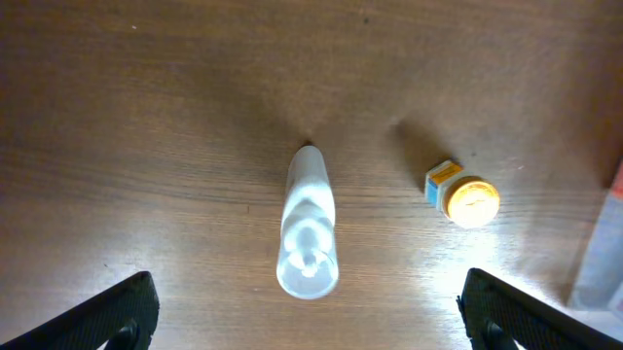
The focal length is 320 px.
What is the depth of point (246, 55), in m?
0.256
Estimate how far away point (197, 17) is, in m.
0.247
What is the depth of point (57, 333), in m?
0.061
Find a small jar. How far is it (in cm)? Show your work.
Pixel: (459, 193)
Endpoints: (448, 216), (472, 175)
Apparent size = sqrt((472 - 448)^2 + (216 - 175)^2) = 48 px
Physical size: about 3.6 cm
Distance = focal length * physical size / apparent size = 320 * 3.6 / 48 = 24.0 cm
